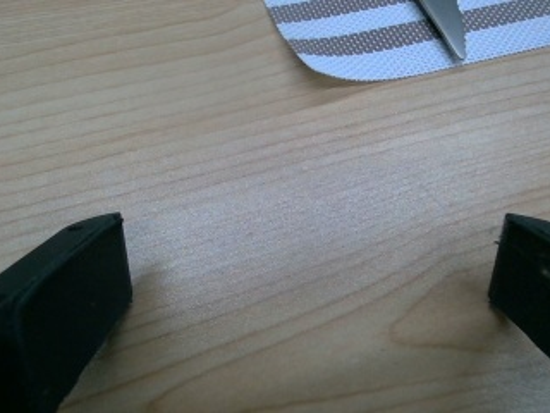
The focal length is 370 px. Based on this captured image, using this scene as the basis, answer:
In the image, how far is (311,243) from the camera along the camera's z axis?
105 millimetres

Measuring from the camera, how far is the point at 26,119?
120mm

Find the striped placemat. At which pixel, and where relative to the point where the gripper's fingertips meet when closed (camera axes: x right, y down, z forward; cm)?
(387,47), offset (3.2, -6.5, 2.3)

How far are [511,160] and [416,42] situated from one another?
55 mm

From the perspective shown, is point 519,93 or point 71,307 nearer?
point 71,307

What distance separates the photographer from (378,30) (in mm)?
139

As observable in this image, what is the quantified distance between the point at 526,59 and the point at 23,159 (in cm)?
17.7

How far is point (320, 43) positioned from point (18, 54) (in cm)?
10.9

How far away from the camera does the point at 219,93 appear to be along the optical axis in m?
0.126

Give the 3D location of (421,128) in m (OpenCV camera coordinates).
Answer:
(0.048, -0.026, 0.123)

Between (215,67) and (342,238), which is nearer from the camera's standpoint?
(342,238)

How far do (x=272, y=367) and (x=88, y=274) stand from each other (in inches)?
1.91

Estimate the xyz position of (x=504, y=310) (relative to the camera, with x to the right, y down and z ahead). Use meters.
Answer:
(0.057, 0.026, 0.093)

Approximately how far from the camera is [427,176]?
11.5 centimetres

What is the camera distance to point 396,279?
101mm

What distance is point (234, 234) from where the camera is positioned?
10.5cm

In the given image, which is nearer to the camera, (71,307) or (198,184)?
(71,307)

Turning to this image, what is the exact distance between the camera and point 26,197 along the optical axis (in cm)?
10.8
